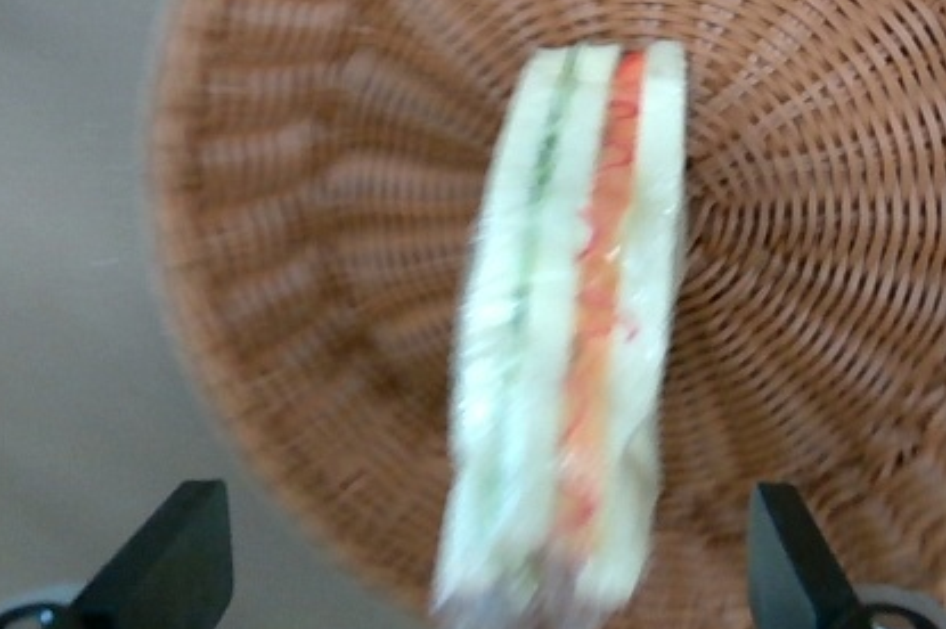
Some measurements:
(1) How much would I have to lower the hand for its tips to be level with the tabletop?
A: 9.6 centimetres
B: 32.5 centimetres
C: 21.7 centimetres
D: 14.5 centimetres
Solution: D
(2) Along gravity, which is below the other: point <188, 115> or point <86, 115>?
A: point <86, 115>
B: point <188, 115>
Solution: A
